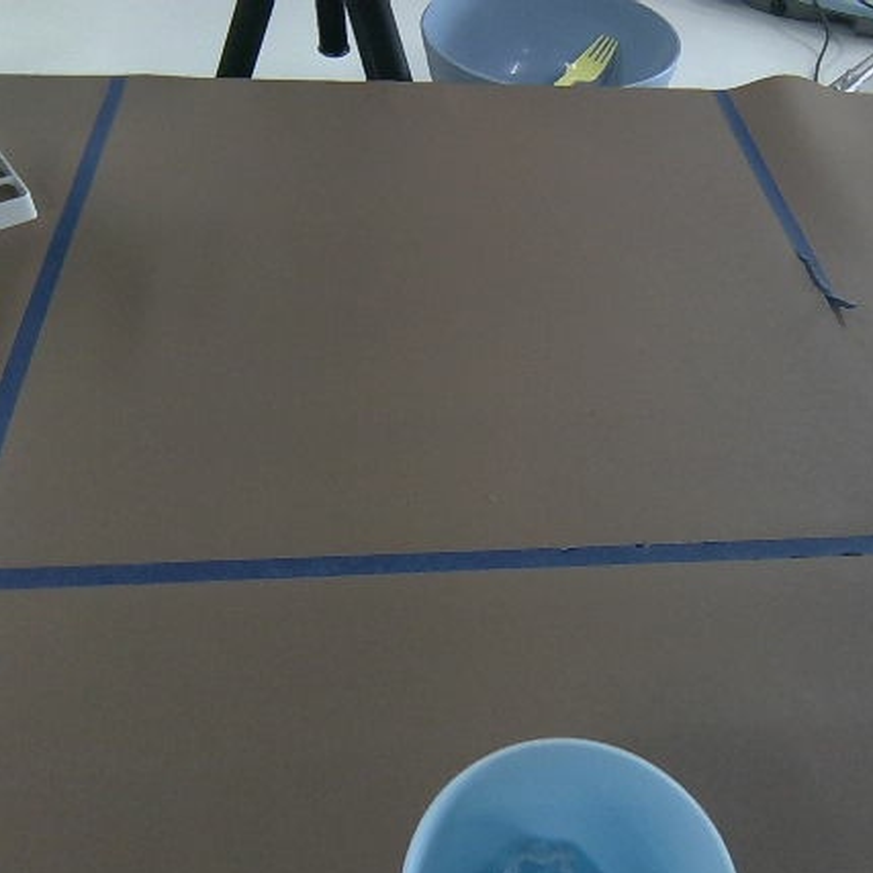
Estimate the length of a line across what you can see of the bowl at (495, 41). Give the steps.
Physical span ≈ 19.2 cm
Opposite edges: (426, 43), (679, 43)
Span in pixels = 679 − 426 = 253 px
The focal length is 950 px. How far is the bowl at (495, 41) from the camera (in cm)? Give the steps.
Distance from the camera = focal length × physical span ÷ span in pixels = 950 × 19.2 ÷ 253 = 72.1 cm
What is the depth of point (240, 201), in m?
0.52
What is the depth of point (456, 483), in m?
0.40
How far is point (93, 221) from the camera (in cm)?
50.1
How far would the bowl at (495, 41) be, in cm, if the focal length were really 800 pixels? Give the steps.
Distance from the camera = focal length × physical span ÷ span in pixels = 800 × 19.2 ÷ 253 = 60.7 cm
